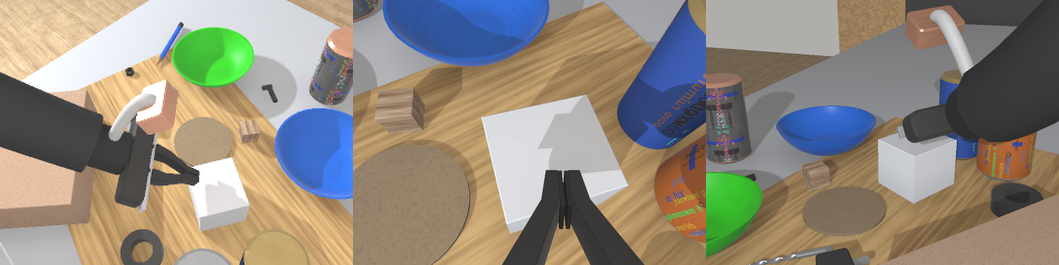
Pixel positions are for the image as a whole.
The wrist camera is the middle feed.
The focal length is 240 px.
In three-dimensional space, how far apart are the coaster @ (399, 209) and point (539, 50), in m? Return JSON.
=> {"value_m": 0.200}
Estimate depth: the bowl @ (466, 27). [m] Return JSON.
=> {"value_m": 0.274}
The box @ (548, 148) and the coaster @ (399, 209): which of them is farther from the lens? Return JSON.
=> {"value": "coaster"}
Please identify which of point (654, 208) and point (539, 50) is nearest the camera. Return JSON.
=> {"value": "point (654, 208)"}
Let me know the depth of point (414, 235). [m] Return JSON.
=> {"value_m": 0.179}
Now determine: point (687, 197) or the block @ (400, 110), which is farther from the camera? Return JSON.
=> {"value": "block @ (400, 110)"}
